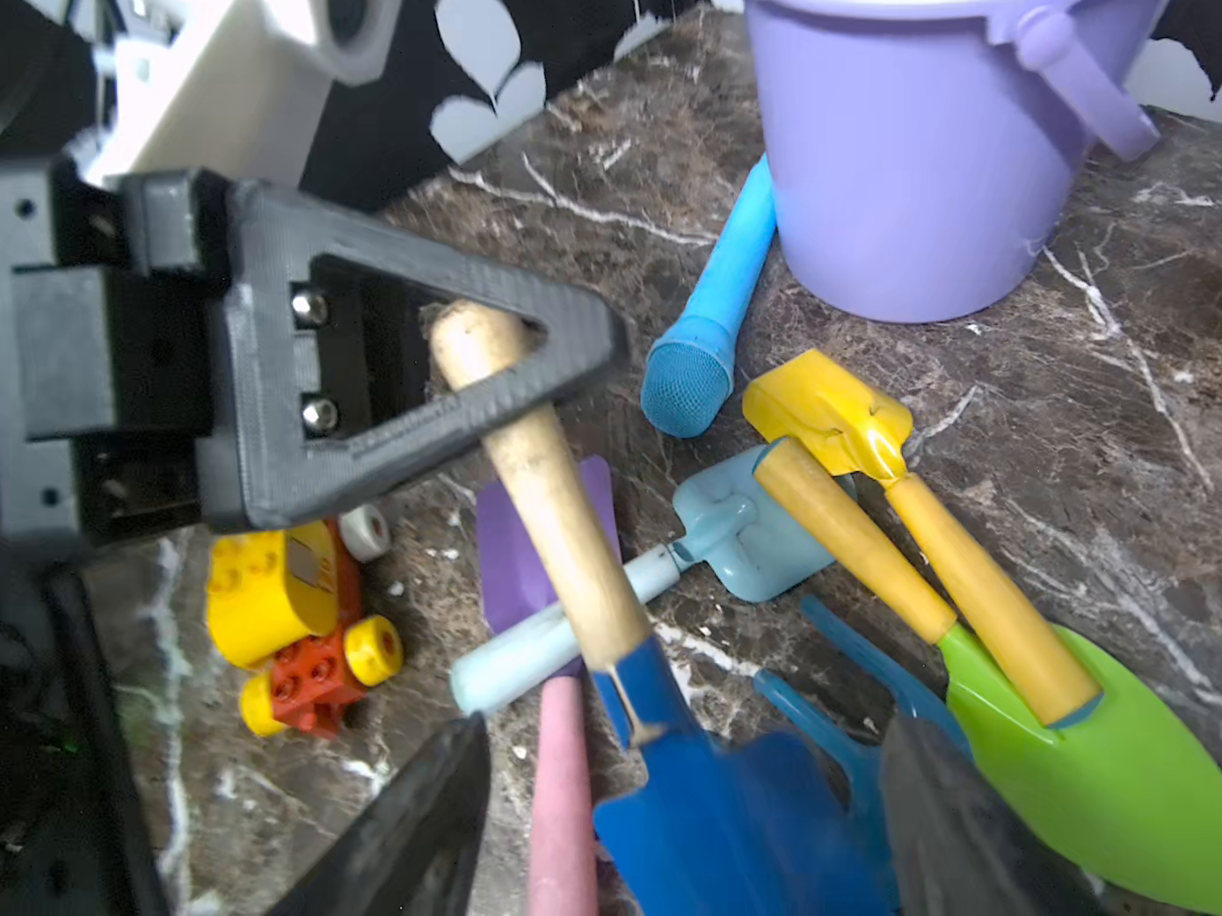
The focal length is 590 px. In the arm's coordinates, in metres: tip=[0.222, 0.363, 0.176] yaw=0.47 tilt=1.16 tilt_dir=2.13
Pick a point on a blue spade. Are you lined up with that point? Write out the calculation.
Blue spade: at (720, 810)
Going straight down, the gripper lands at: (721, 793)
Error right in the picture ~ 0.000 m
Error up in the picture ~ -0.003 m
Picture right, in the arm's axes = (cos(yaw), sin(yaw)) = (cos(0.47), sin(0.47)) = (0.892, 0.453)
Picture up, in the arm's axes = (-sin(yaw), cos(yaw)) = (-0.453, 0.892)
Move = error right * picture right + error up * picture up = 0.000 * (0.892, 0.453) + (-0.003) * (-0.453, 0.892) = (0.001, -0.003) m
New position = tip + move = (0.222, 0.363) + (0.001, -0.003) = (0.223, 0.360) m
Length of the move = sqrt(0.001**2 + (-0.003)**2) = 0.003 m
Lined up (within 0.02 m)? 0.003 < 0.02, so yes
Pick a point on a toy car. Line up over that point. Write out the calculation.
Toy car: at (291, 620)
Going straight down, the gripper lands at: (721, 793)
Error right in the picture ~ -0.186 m
Error up in the picture ~ 0.067 m
Picture right, in the arm's axes = (cos(yaw), sin(yaw)) = (cos(0.47), sin(0.47)) = (0.892, 0.453)
Picture up, in the arm's axes = (-sin(yaw), cos(yaw)) = (-0.453, 0.892)
Move = error right * picture right + error up * picture up = -0.186 * (0.892, 0.453) + 0.067 * (-0.453, 0.892) = (-0.196, -0.024) m
New position = tip + move = (0.222, 0.363) + (-0.196, -0.024) = (0.026, 0.339) m
Length of the move = sqrt((-0.196)**2 + (-0.024)**2) = 0.197 m
Lined up before the move (within 0.02 m)? 0.197 >= 0.02, so no
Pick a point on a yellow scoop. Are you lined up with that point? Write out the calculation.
Yellow scoop: at (830, 408)
Going straight down, the gripper lands at: (721, 793)
Error right in the picture ~ 0.049 m
Error up in the picture ~ 0.168 m
Picture right, in the arm's axes = (cos(yaw), sin(yaw)) = (cos(0.47), sin(0.47)) = (0.892, 0.453)
Picture up, in the arm's axes = (-sin(yaw), cos(yaw)) = (-0.453, 0.892)
Move = error right * picture right + error up * picture up = 0.049 * (0.892, 0.453) + 0.168 * (-0.453, 0.892) = (-0.032, 0.172) m
New position = tip + move = (0.222, 0.363) + (-0.032, 0.172) = (0.190, 0.535) m
Length of the move = sqrt((-0.032)**2 + 0.172**2) = 0.175 m
Lined up (within 0.02 m)? 0.175 >= 0.02, so no
